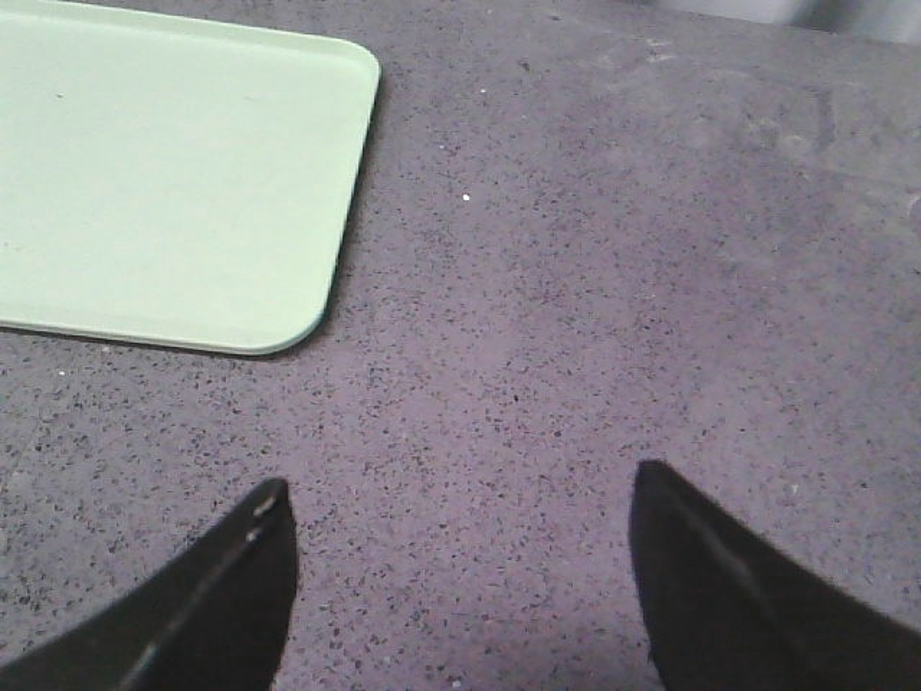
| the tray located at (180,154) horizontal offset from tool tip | 17 cm left |
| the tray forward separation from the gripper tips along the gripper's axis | 34 cm |
